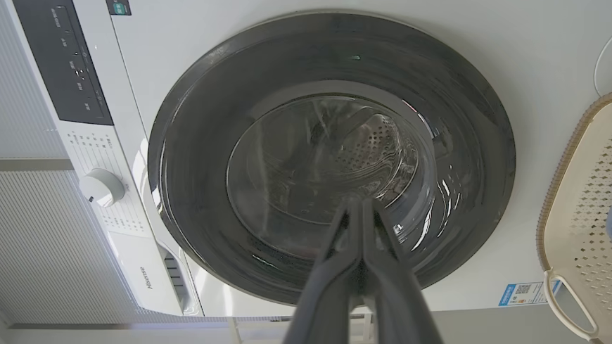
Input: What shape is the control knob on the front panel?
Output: Round
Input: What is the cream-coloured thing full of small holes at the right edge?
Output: A laundry basket
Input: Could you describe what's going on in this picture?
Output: A gripper points toward the front of a white washing machine, whose dark-rimmed round glass door appears shut. The machine's control panel, with a knob and a dark display, runs along the left side of the view. Part of a cream basket with holes in it shows at the right edge.
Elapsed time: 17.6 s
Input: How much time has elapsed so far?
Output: 17.6 s
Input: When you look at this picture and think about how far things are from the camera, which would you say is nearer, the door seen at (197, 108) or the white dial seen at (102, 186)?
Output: the door
